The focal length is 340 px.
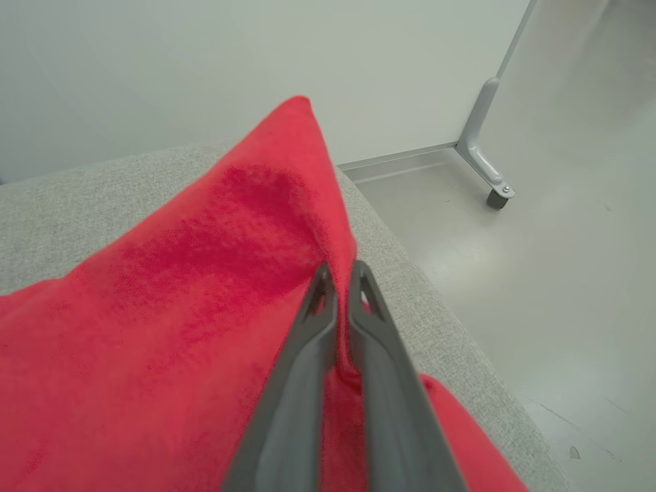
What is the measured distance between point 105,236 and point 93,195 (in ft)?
0.168

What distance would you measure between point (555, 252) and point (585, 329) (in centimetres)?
17.5

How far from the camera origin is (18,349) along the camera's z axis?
0.136 metres

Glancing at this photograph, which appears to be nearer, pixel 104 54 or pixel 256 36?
pixel 104 54

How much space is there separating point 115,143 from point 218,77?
198 mm

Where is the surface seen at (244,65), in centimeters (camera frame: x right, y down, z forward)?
(-13.4, -29.1, 54.0)

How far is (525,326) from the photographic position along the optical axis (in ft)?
1.882

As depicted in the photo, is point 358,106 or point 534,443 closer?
point 534,443

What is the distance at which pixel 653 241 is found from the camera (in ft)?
2.341

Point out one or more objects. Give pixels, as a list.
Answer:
- frame leg (488, 165)
- garment (167, 308)

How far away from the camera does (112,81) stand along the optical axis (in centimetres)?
47.3

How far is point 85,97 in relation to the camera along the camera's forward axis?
18.60 inches

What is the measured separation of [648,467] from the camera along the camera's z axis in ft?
1.419

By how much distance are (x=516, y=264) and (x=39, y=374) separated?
72.6cm

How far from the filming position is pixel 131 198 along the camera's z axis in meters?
0.264

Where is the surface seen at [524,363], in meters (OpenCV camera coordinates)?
(0.312, 0.186, 0.527)

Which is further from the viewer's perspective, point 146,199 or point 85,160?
point 85,160

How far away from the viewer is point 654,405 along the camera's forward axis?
1.617 feet
